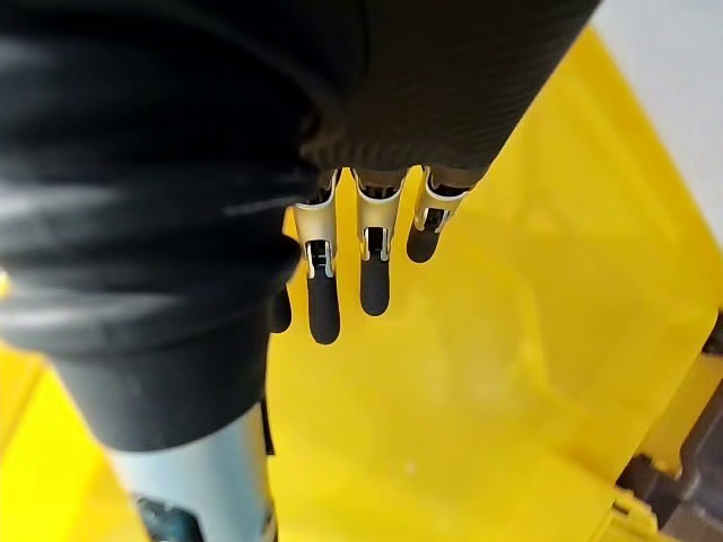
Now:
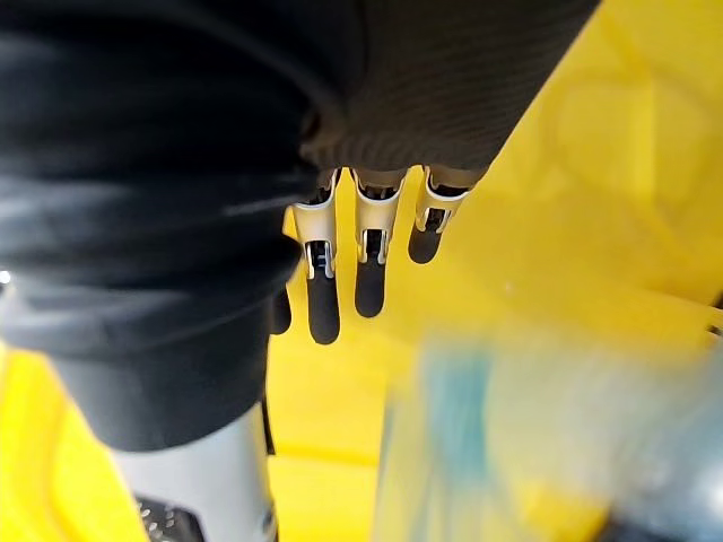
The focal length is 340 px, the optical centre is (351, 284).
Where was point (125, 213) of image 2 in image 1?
on the gripper
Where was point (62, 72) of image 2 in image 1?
on the gripper
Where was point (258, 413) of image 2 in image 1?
on the gripper
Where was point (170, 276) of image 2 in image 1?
on the gripper
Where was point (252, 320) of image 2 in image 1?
on the gripper
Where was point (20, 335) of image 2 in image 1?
on the gripper
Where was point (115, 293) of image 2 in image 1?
on the gripper
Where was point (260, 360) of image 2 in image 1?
on the gripper
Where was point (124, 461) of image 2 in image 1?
on the gripper
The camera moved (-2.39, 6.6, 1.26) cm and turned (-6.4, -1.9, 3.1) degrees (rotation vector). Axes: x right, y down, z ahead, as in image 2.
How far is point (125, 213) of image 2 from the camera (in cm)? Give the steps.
Match in image 1: it moves with the camera, so can't triangulate
Depth by eye ≈ 3.9 cm
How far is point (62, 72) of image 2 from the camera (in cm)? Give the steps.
Match in image 1: it moves with the camera, so can't triangulate
Depth by eye ≈ 3.3 cm
